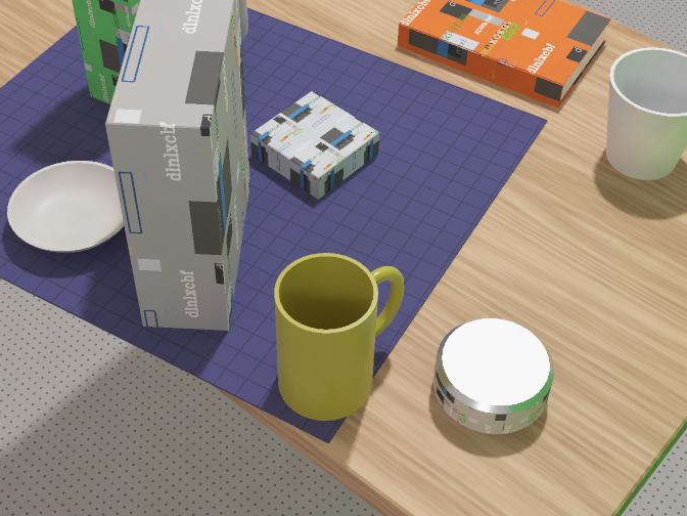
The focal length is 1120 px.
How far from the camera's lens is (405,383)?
2.734 feet

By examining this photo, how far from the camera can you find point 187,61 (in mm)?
746

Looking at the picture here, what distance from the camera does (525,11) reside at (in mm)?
1093

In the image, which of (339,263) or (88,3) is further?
(88,3)

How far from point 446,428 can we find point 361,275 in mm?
131

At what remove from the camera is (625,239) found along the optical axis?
0.934m

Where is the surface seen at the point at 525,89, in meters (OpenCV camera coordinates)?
(0.170, -0.157, 1.047)

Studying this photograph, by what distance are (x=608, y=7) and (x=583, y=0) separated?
5.8cm

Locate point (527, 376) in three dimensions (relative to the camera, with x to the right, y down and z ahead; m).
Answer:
(0.130, 0.084, 0.797)

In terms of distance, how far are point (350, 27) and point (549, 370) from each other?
46.3cm

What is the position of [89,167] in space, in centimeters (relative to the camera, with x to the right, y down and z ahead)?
(-21.4, -7.6, 94.7)

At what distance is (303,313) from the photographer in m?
0.815

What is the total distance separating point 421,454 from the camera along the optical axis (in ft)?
2.604

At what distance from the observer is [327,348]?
74.3cm

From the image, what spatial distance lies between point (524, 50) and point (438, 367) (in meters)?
0.382

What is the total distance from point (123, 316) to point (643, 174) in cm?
45.9

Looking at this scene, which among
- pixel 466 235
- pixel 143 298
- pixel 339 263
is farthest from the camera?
pixel 466 235

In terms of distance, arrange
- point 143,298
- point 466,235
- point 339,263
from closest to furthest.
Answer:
point 339,263 → point 143,298 → point 466,235

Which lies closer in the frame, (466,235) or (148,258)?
(148,258)

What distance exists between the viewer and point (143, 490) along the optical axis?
64.92 inches

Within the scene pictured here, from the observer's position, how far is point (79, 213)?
0.933 meters

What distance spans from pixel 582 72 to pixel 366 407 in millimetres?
439

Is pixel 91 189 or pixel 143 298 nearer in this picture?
pixel 143 298
